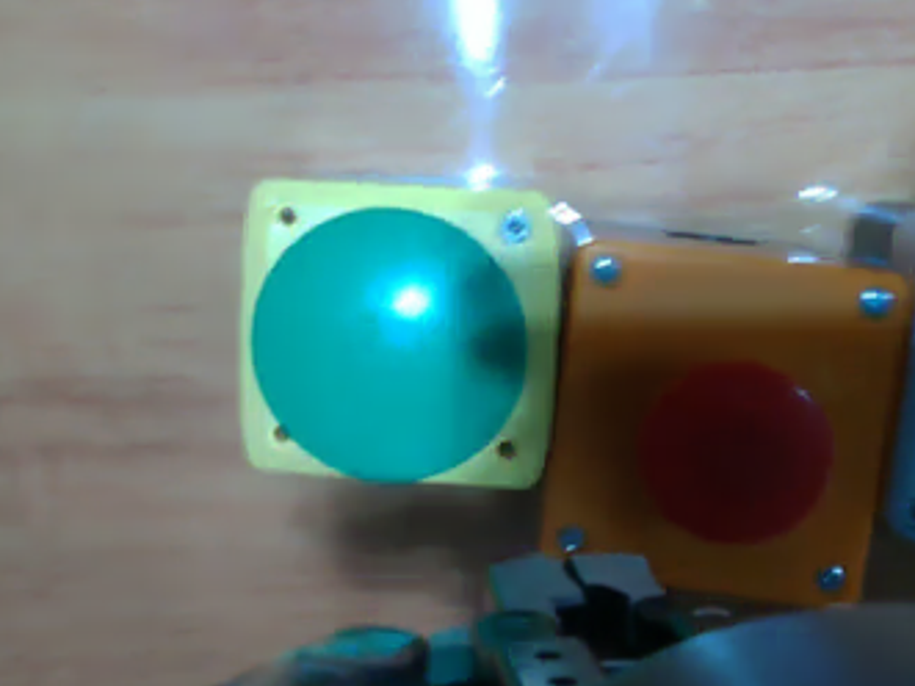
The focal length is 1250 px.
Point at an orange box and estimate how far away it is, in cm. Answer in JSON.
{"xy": [731, 344], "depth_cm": 25.1}
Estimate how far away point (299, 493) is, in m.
0.36
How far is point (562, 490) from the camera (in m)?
0.26
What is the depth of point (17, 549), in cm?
36.8
